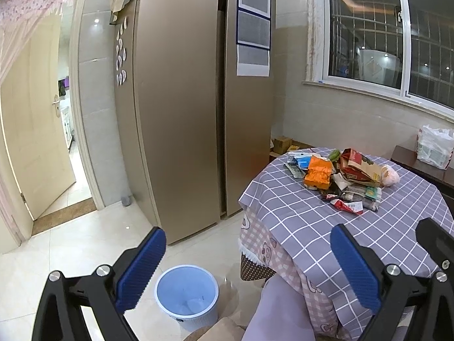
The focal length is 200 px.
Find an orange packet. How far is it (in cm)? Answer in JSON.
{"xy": [318, 172], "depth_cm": 43.2}
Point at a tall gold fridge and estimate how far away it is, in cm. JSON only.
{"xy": [193, 99], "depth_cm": 90.6}
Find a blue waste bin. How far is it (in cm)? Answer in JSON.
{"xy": [187, 295], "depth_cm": 77.2}
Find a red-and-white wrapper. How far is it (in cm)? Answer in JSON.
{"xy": [347, 205], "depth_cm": 37.3}
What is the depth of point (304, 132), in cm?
166.7
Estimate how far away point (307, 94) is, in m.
1.520
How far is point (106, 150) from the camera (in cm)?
127.9
